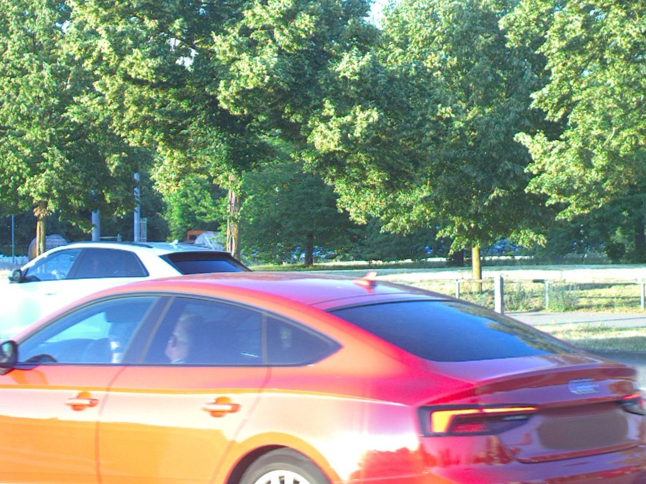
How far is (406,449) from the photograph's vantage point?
275 inches

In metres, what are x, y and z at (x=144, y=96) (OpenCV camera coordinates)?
(-3.40, -2.76, 33.57)

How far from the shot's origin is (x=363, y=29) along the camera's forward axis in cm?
3310

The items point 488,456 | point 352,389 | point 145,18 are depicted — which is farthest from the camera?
point 145,18

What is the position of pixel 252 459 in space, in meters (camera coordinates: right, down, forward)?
(-0.30, 0.93, 7.54)

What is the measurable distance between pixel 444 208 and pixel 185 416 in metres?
31.5

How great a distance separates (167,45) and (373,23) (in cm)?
412

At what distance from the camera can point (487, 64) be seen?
1532 inches

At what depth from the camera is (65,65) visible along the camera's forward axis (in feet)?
142

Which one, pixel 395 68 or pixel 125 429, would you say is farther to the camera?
pixel 395 68

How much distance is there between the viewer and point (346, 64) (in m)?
32.1

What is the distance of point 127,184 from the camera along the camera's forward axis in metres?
46.0

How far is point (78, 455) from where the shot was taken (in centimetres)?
833

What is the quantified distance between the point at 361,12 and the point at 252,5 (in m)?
2.27

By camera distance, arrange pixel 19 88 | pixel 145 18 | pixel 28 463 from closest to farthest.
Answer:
pixel 28 463 → pixel 145 18 → pixel 19 88

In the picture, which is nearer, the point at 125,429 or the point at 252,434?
the point at 252,434

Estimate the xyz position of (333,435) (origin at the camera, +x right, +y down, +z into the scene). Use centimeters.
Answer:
(5, 79, 722)

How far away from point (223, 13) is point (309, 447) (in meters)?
26.3

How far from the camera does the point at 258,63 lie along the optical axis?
3128 cm

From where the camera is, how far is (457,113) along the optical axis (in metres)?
32.8

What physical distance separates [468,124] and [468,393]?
26.3m

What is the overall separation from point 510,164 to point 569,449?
31.7m

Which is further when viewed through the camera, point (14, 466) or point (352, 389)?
point (14, 466)
